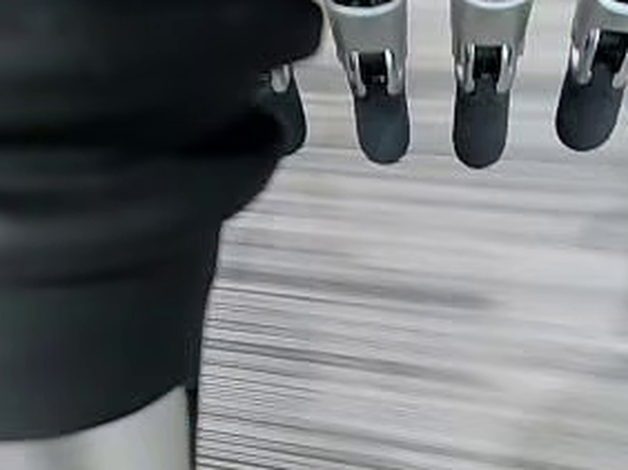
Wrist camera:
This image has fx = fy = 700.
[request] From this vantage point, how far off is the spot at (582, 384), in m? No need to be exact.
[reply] 0.57 m
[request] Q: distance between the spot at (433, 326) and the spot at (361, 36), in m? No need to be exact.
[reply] 0.49 m
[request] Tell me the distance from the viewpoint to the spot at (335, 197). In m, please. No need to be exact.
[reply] 0.70 m
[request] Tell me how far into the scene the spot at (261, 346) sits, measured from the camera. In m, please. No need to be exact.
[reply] 0.68 m
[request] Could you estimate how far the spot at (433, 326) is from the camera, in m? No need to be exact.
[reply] 0.63 m
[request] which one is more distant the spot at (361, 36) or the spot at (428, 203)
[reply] The spot at (428, 203)
